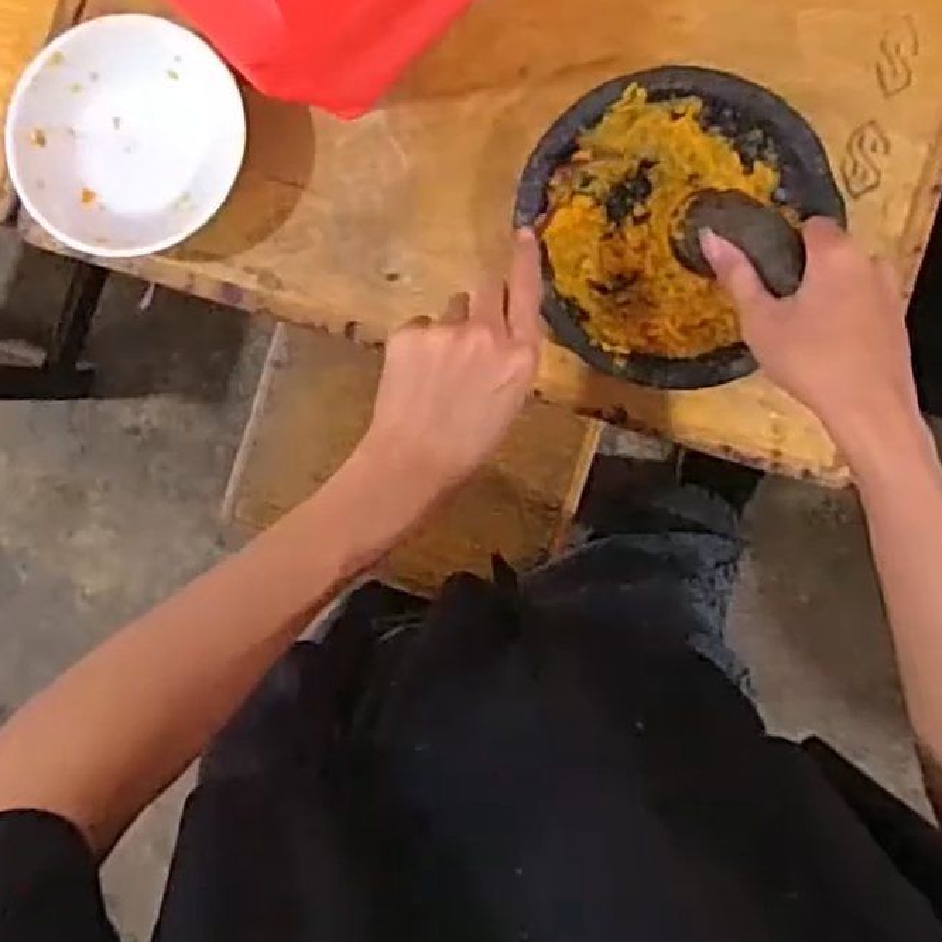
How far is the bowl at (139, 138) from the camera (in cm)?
66.5
